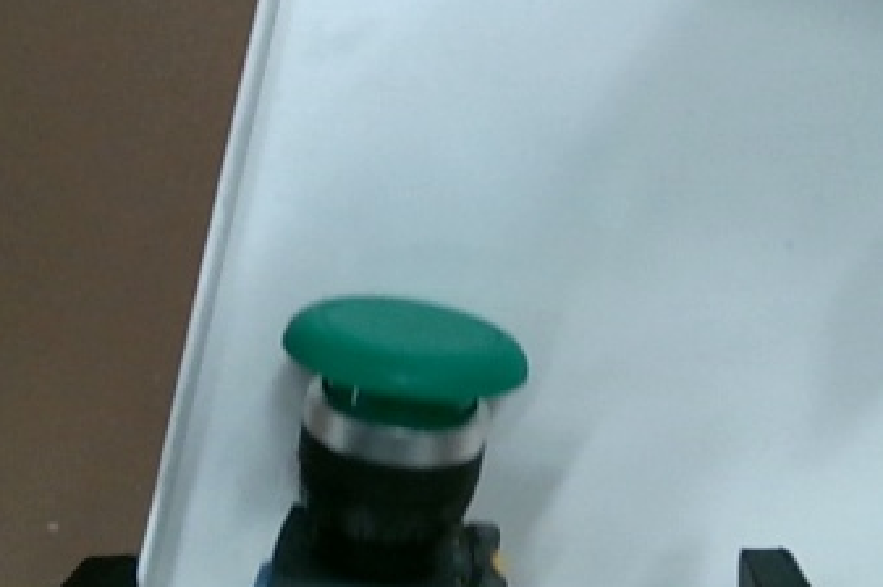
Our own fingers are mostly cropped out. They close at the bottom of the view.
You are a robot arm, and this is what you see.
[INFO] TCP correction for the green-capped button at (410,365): Left by 0.1 in / up by 1.5 in
